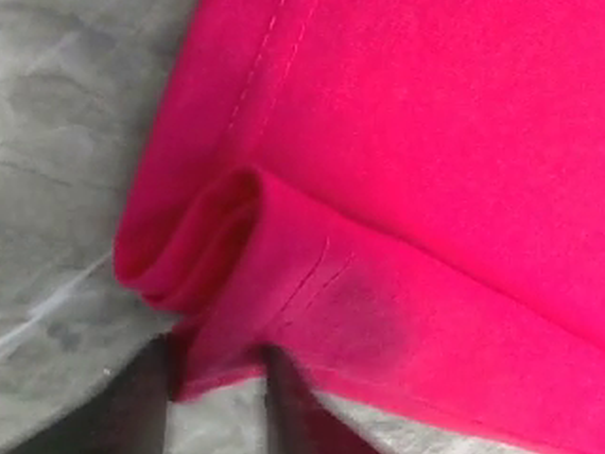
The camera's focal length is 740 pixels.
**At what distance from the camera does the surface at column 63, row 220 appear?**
about 13.0 centimetres

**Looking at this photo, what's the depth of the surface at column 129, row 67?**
about 11.9 centimetres

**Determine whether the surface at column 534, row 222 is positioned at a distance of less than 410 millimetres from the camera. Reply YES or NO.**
YES

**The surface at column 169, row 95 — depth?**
about 12.2 centimetres

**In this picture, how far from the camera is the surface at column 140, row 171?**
about 12.7 centimetres

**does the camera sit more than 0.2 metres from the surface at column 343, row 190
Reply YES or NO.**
NO

